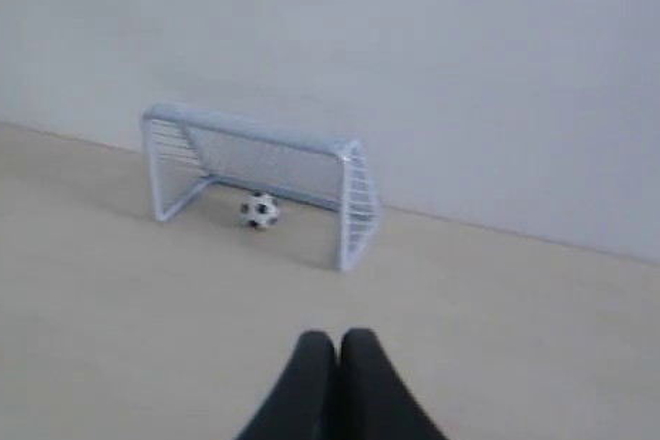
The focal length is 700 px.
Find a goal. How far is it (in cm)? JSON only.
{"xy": [252, 134], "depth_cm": 59.3}
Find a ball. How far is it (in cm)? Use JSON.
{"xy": [259, 210], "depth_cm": 68.4}
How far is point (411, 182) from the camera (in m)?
0.681
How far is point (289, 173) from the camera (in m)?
0.694
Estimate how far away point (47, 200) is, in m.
0.725
